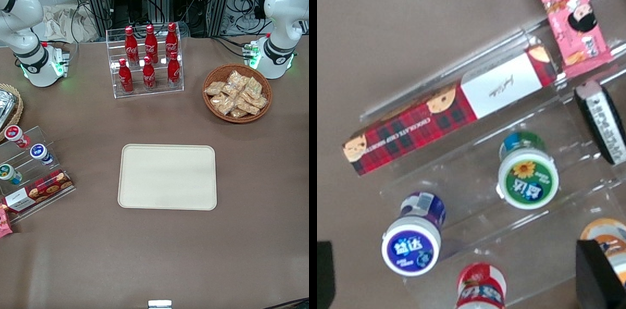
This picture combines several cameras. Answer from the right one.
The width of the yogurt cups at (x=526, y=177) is 5.2 cm.
